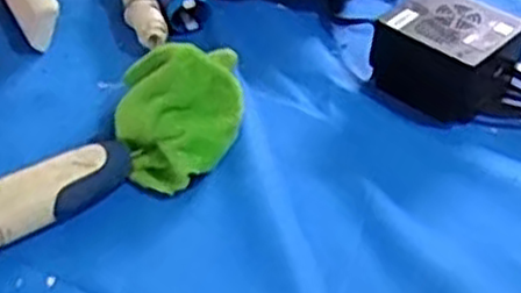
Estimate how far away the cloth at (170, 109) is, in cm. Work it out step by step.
Edge pixels: (172, 42), (172, 195)
Physical size ≈ 8.9 cm
Size in pixels = 195 - 42 = 153 px
Focal length ≈ 850 px
Distance = focal length * physical size / size in pixels = 850 * 8.9 / 153 = 49.4 cm
